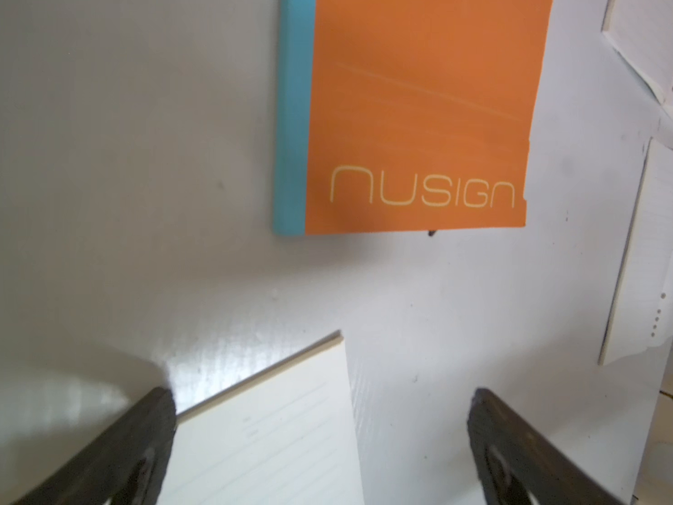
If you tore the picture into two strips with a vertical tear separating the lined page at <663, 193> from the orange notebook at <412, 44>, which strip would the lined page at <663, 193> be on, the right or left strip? right
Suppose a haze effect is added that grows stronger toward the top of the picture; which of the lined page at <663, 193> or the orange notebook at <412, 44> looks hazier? the orange notebook
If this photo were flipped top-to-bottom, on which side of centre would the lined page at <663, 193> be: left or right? right
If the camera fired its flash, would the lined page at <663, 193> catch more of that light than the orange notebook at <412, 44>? no
